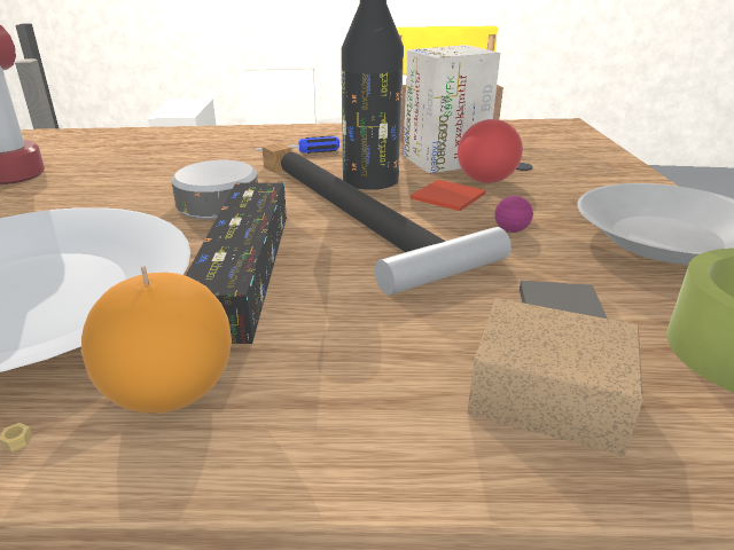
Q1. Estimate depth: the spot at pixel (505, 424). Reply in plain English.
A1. About 30 centimeters from the camera.

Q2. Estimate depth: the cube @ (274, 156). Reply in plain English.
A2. About 65 centimeters from the camera.

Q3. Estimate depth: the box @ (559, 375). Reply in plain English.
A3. About 28 centimeters from the camera.

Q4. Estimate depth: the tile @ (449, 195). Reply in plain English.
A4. About 58 centimeters from the camera.

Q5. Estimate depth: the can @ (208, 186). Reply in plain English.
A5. About 52 centimeters from the camera.

